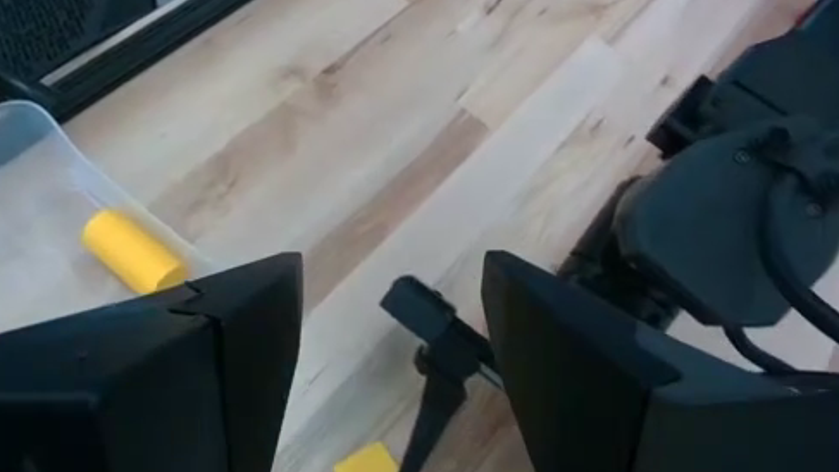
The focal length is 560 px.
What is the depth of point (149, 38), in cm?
44.1
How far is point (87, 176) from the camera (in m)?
0.389
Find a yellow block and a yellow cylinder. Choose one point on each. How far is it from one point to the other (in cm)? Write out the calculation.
Yellow block: pixel (376, 460), depth ≈ 31.6 cm
Yellow cylinder: pixel (126, 250), depth ≈ 33.3 cm
Difference in the image plane ≈ 18.9 cm
Depth difference = 33.3 - 31.6 = 1.7 cm
Distance = √(difference in the image plane² + depth difference²) = √(18.9² + 1.7²) = 19.0 cm
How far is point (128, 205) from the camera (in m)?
0.381
